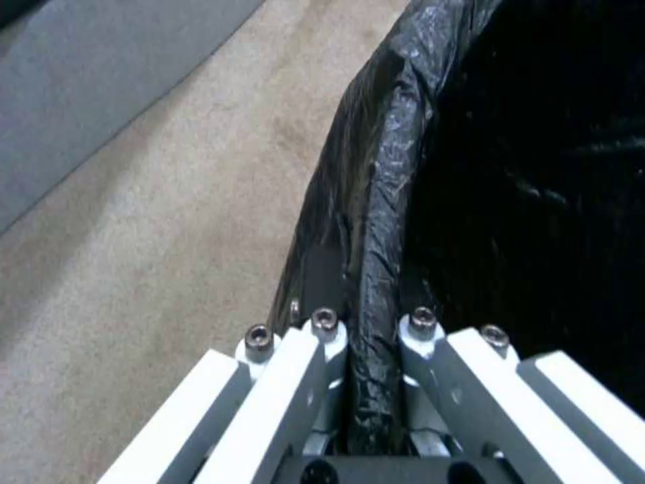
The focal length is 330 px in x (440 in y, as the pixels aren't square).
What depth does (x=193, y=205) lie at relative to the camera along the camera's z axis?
497mm

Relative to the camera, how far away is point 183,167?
523 mm

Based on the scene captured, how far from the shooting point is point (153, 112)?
55.8cm

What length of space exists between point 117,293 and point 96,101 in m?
0.21

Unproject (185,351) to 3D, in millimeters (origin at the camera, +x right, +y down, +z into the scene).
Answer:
(-171, 104, 410)

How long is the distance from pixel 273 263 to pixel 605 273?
0.37 meters

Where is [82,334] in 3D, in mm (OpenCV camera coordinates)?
(-298, 87, 402)

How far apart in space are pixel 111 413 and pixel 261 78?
0.48 metres

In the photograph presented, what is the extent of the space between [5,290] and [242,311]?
0.980ft

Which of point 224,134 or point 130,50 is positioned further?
point 224,134

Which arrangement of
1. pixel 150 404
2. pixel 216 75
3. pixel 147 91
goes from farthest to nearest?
pixel 216 75
pixel 147 91
pixel 150 404

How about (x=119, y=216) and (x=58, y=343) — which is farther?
(x=119, y=216)

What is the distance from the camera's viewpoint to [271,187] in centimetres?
52.8

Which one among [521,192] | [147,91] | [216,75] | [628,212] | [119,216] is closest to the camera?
[628,212]

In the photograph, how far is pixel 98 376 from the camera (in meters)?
0.39

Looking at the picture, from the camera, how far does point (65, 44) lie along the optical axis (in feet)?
1.31

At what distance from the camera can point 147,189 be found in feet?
1.63

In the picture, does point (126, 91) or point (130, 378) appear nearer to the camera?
point (130, 378)

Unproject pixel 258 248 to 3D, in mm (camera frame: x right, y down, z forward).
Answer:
(-93, 8, 482)

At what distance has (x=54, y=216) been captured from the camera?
0.46 m

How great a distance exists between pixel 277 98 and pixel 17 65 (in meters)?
0.36

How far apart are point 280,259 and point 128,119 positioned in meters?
0.31

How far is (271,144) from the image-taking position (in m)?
0.56
